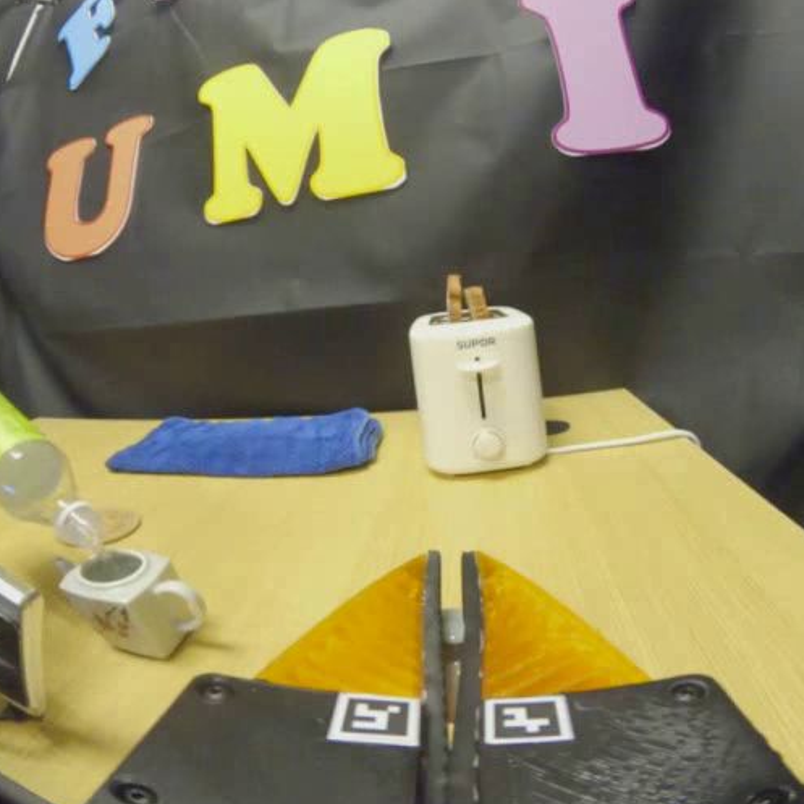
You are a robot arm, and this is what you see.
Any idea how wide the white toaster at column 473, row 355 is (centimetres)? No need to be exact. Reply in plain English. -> It's about 12 cm across.
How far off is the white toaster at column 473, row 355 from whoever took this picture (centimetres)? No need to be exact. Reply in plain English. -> About 49 cm.
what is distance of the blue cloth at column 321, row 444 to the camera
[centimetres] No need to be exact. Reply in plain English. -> 59 cm.
